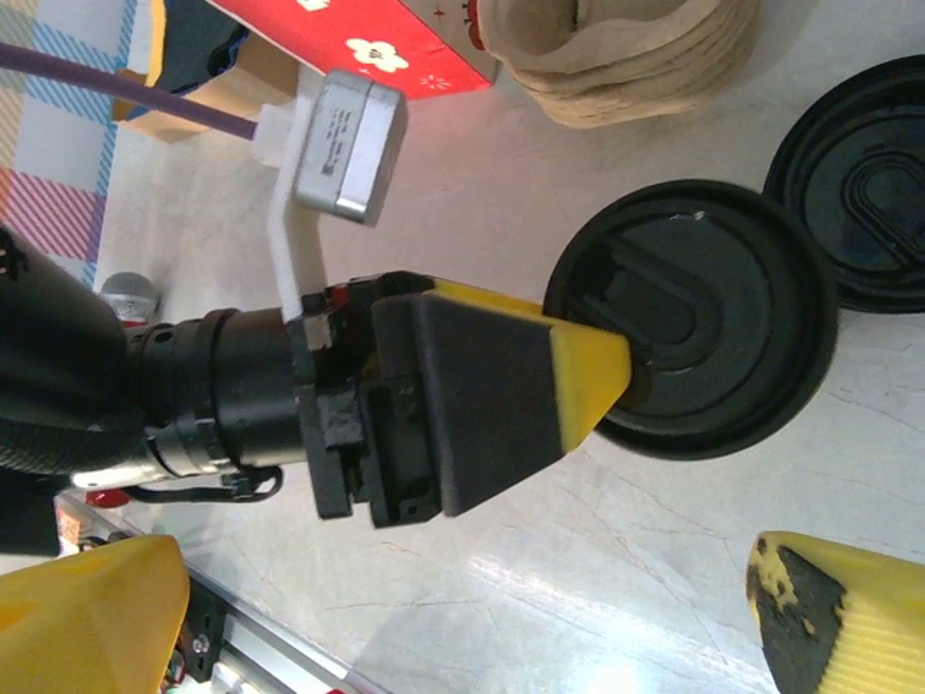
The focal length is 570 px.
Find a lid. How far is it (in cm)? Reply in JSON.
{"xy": [708, 326], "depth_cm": 16.5}
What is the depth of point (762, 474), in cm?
25.7
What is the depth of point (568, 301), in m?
0.20
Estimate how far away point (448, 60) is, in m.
0.33
